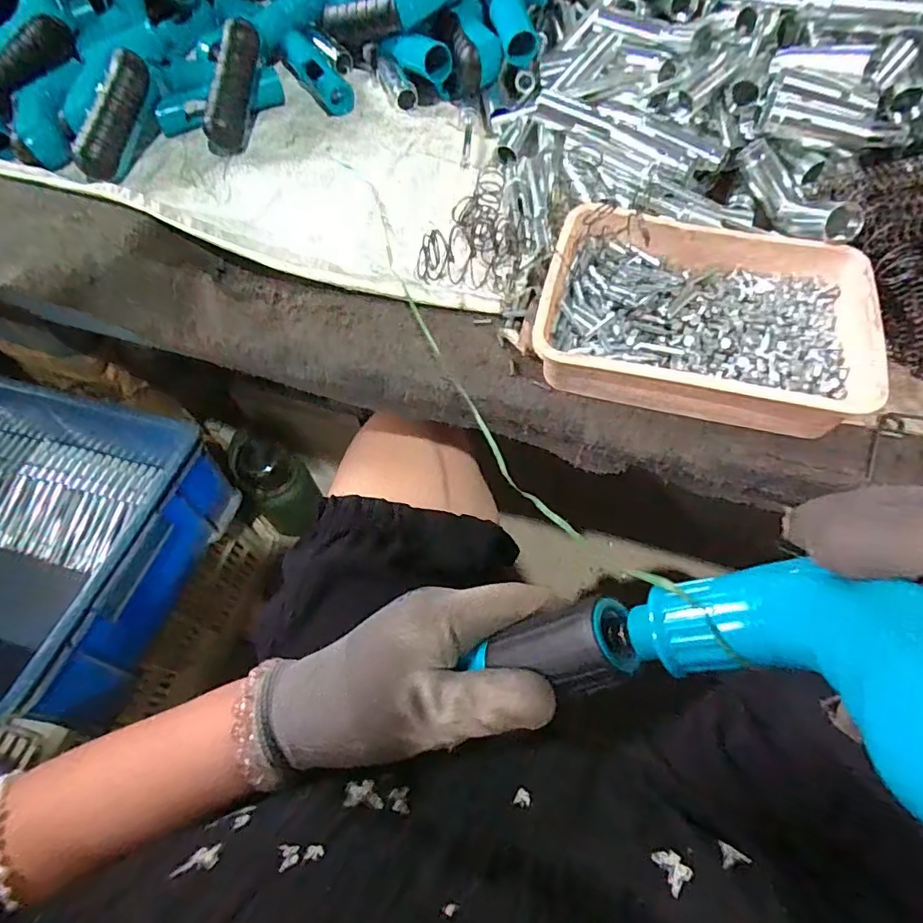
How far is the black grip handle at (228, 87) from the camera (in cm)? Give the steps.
Opposite edges: (249, 21), (219, 155)
Actual span ≈ 12.0 cm
Span in the image = √((249 − 219)² + (155 − 21)²) = 137 px
Focal length ≈ 550 px
Depth = focal length × actual span / span in the image = 550 × 12.0 / 137 = 48.2 cm
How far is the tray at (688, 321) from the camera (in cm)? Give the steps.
Opposite edges: (539, 298), (887, 355)
Actual span ≈ 23.1 cm
Span in the image = √((887 − 539)² + (355 − 298)²) = 353 px
Depth = focal length × actual span / span in the image = 550 × 23.1 / 353 = 36.0 cm
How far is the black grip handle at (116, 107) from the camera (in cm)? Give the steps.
Opposite edges: (136, 54), (87, 179)
Actual span ≈ 11.4 cm
Span in the image = √((136 − 87)² + (179 − 54)²) = 134 px
Depth = focal length × actual span / span in the image = 550 × 11.4 / 134 = 46.8 cm
